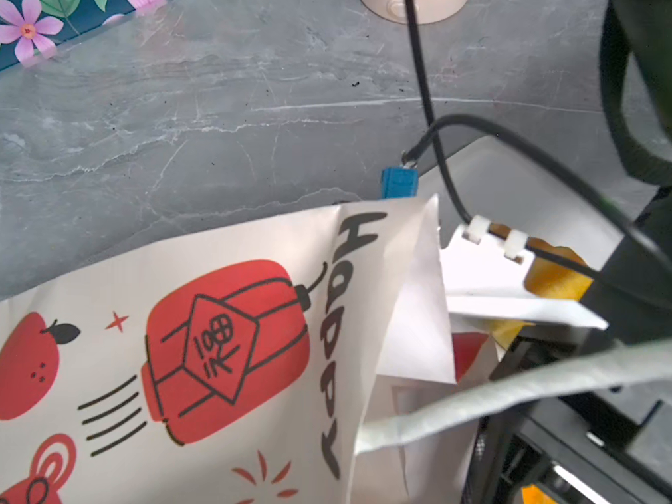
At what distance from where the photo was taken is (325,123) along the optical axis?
1.368 feet

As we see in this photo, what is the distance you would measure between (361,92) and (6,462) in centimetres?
37.3

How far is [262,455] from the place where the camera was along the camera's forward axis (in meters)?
0.136

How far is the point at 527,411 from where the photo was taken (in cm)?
11.8

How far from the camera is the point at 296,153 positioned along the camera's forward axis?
0.401 m

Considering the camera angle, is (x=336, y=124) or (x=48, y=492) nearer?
(x=48, y=492)

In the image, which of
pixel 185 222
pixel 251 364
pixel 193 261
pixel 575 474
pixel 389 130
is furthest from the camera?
pixel 389 130

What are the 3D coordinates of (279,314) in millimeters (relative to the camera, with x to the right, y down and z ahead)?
(-20, 22, 157)

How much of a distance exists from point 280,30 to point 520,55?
23.9 cm

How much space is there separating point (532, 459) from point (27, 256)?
0.384 meters

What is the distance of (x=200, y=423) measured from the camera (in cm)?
15.5

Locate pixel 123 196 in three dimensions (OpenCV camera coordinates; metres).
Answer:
(-0.177, -0.041, 0.382)

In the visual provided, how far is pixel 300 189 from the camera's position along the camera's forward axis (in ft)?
1.255

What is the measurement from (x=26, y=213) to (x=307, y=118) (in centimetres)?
24.7

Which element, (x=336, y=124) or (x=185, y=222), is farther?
(x=336, y=124)

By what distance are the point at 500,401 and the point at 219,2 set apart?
0.501 m

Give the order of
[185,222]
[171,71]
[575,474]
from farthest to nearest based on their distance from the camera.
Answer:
[171,71]
[185,222]
[575,474]

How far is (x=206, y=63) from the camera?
456mm

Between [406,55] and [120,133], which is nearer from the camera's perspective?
[120,133]

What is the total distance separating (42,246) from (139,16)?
0.854 ft

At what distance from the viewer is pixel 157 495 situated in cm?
14.9

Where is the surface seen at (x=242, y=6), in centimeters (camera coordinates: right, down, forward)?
(-9.7, -23.5, 49.5)

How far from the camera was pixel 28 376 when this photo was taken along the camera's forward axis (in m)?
0.204
